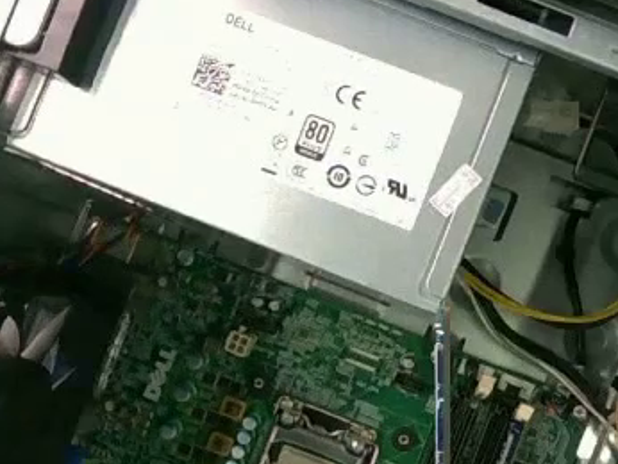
(1) What distance is the spot at (x=293, y=404) from the camera at, in inches?
Solution: 13.2 inches
(2) Find the depth of the spot at (x=384, y=418). Measure in inches.
Solution: 13.1 inches
(3) Judging from the image, how far is the spot at (x=140, y=354) from the spot at (x=147, y=391), in inches?
Solution: 0.7 inches
(4) does the spot at (x=118, y=350) sit closer to the lens than the spot at (x=383, y=27) does
Solution: no
(5) Compute the depth of the spot at (x=147, y=391) in camera coordinates. Measure in inches.
Solution: 13.7 inches
